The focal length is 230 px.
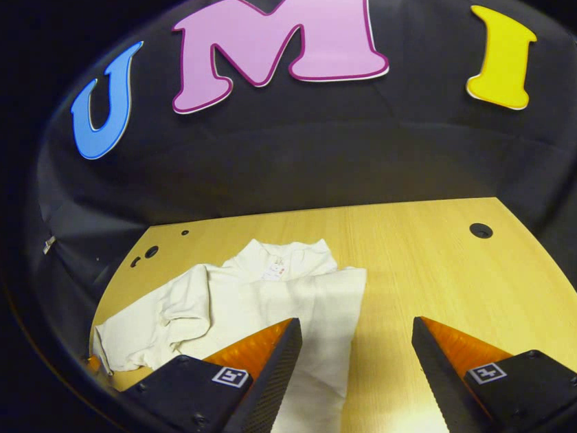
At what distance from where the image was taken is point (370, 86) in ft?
0.924

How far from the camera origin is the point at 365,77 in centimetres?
26.9

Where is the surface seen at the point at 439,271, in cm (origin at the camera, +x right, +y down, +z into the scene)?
(24.8, 10.5, 29.5)

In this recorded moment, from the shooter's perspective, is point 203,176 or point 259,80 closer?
point 259,80

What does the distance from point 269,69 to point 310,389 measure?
1.642 ft

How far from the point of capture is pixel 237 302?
0.352m

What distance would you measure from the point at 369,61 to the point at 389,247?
1.239 feet

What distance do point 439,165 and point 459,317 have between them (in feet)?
1.142

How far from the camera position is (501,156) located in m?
0.309

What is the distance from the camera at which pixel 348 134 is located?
0.360 m

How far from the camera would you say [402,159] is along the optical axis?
0.384 m

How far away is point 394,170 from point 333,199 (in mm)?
160

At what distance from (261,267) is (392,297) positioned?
246mm

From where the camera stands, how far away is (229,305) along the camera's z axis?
348mm

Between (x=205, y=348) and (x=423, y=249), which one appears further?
(x=423, y=249)

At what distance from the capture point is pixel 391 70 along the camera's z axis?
25.1cm

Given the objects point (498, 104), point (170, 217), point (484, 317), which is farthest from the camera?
point (170, 217)

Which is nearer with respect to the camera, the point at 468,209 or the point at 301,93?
the point at 301,93

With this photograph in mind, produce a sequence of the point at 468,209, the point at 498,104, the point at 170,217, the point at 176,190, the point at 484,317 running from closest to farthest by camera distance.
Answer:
the point at 484,317 → the point at 498,104 → the point at 468,209 → the point at 176,190 → the point at 170,217

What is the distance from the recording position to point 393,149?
1.212 feet

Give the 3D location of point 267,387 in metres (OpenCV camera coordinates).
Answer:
(-0.017, 0.082, 0.069)

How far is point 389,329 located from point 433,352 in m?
0.205

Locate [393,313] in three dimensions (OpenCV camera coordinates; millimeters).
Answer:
(145, 161, 264)
